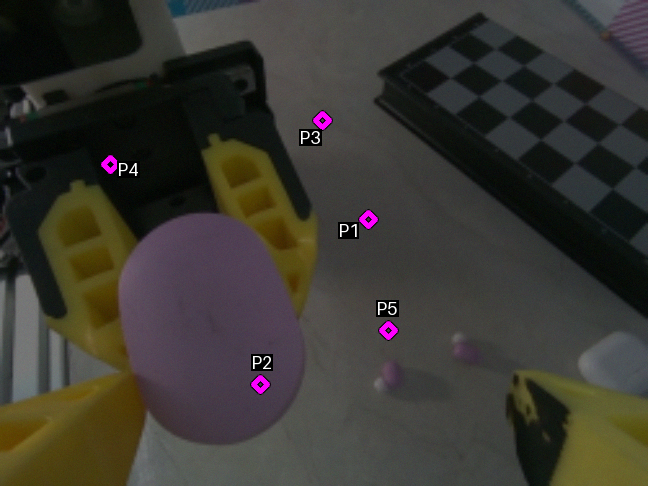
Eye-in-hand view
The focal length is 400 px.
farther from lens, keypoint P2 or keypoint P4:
keypoint P4
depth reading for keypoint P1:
40.0 centimetres
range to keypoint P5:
34.6 centimetres
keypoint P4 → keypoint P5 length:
27.0 centimetres
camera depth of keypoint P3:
46.6 centimetres
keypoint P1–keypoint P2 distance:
32.1 centimetres
